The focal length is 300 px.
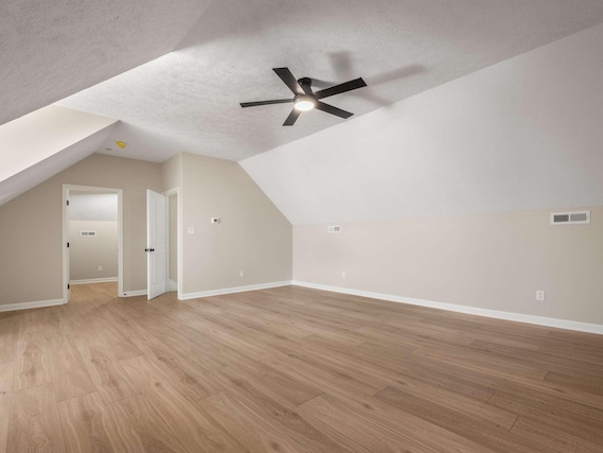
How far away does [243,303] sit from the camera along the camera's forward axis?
531cm

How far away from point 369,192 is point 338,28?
10.7 feet

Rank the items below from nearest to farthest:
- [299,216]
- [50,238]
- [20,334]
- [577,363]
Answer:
[577,363] → [20,334] → [50,238] → [299,216]

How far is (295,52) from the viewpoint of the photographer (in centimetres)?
273

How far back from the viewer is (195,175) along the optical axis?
589 cm

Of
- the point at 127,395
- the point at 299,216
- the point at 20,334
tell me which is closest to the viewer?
the point at 127,395

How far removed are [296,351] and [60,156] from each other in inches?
154

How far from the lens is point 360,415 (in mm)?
1966

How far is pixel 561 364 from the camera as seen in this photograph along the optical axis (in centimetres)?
276

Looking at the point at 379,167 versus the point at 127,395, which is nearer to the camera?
the point at 127,395

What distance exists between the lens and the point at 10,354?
9.82 ft

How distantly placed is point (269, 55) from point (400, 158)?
255cm

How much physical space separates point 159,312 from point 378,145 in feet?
14.0

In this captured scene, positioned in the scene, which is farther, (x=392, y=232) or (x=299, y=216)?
(x=299, y=216)

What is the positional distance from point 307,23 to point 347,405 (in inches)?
112

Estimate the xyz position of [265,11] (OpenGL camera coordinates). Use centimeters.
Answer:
(-27, 160, -222)

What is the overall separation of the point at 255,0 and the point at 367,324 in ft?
12.2

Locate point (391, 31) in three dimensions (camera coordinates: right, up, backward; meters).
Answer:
(0.74, 1.60, -2.48)

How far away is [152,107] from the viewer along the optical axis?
3.74m

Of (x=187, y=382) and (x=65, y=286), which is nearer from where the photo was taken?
(x=187, y=382)

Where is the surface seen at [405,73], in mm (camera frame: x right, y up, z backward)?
(1076, 1585, -3143)

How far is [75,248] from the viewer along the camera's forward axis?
821 cm

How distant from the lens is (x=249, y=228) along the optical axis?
672 cm
